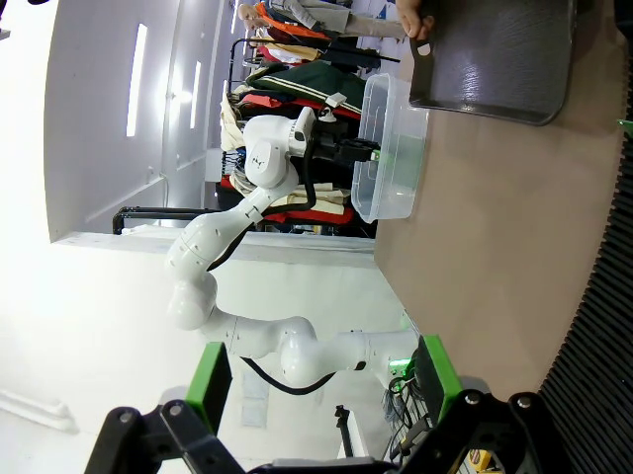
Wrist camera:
<question>From where this photo was taken, how far away is point [239, 33] in m?</question>
<answer>6.18 meters</answer>
<question>From where this photo was taken, how far away is point [83, 261] in m?</question>
<answer>1.90 meters</answer>
<question>From where this photo was taken, how far away is point [392, 302] in m?</question>
<answer>2.11 meters</answer>
<question>From where this photo was taken, how far away is point [22, 307] in m?</question>
<answer>1.94 meters</answer>
